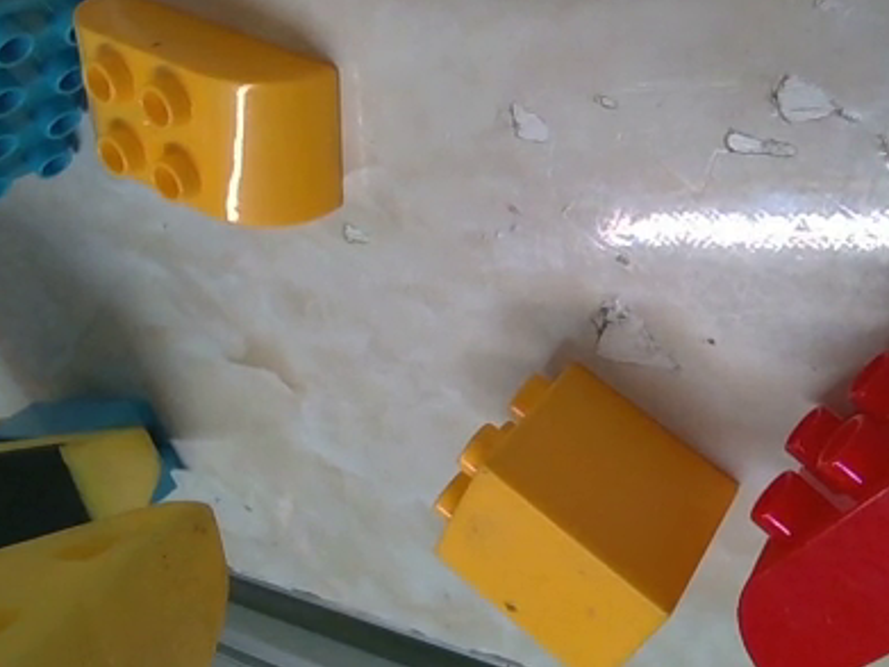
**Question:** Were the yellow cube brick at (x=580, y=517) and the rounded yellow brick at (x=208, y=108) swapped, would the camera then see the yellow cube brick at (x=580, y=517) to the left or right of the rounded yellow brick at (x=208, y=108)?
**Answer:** Left

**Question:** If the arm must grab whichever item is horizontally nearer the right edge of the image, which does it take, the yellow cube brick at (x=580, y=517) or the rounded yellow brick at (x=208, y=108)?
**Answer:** The yellow cube brick

